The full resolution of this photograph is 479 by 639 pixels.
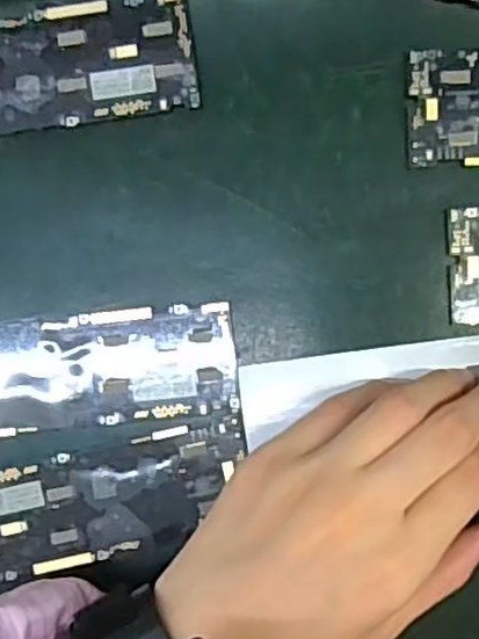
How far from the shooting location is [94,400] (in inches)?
12.02

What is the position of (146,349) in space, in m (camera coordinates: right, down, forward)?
(-0.036, 0.012, 0.303)

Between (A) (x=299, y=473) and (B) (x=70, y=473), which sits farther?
(B) (x=70, y=473)

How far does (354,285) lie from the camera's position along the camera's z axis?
11.71 inches

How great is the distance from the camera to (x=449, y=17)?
0.946ft

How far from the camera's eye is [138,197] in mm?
308

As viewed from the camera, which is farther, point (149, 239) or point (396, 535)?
point (149, 239)

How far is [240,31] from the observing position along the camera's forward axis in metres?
0.300

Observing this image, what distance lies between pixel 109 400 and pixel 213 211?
3.37 inches

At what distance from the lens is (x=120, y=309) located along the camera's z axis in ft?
1.006

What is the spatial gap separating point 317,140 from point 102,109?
8.5 centimetres

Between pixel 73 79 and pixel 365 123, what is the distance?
0.379ft

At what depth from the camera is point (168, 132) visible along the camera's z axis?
12.03 inches

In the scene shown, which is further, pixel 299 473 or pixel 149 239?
pixel 149 239

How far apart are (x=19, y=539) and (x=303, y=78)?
21.5 cm

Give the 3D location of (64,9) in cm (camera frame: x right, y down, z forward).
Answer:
(-6.7, -11.9, 30.5)

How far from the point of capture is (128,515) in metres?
0.303

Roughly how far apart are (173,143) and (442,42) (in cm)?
11.1

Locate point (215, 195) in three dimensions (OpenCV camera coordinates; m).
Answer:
(-0.009, -0.049, 0.303)

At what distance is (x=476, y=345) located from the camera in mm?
294

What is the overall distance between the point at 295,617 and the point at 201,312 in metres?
0.122
